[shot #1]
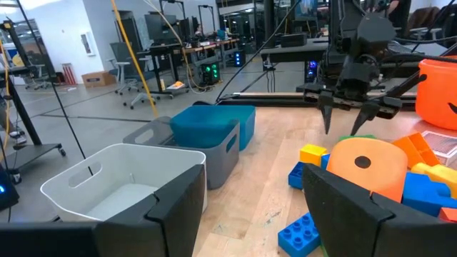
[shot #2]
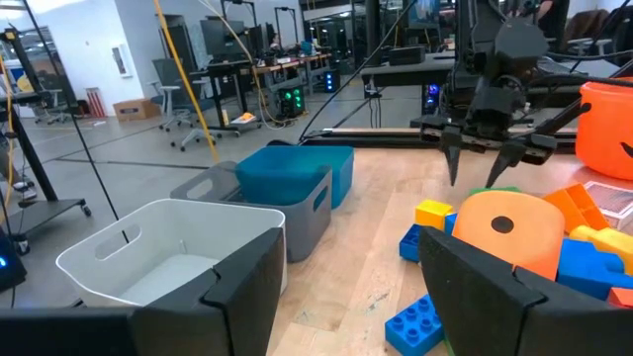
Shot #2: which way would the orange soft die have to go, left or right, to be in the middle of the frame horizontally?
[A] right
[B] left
B
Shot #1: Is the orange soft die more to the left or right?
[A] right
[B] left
A
